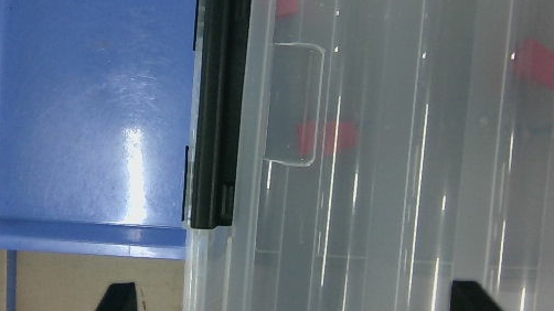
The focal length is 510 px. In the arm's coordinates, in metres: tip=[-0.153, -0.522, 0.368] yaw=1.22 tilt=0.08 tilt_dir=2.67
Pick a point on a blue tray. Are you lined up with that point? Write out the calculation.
Blue tray: pixel (78, 15)
Going straight down, the gripper lands at: (265, 152)
Gap right in the picture ≈ -0.189 m
Gap up in the picture ≈ 0.141 m
Picture right, in the arm's axes = (cos(yaw), sin(yaw)) = (cos(1.22), sin(1.22)) = (0.344, 0.939)
Picture up, in the arm's axes = (-sin(yaw), cos(yaw)) = (-0.939, 0.344)
Move = gap right * picture right + gap up * picture up = -0.189 * (0.344, 0.939) + 0.141 * (-0.939, 0.344) = (-0.197, -0.129) m
Target = tip + move = (-0.153, -0.522) + (-0.197, -0.129) = (-0.350, -0.651) m
Distance to move = sqrt((-0.197)^2 + (-0.129)^2) = 0.235 m
Lined up (within 0.02 m)? 0.235 >= 0.02, so no
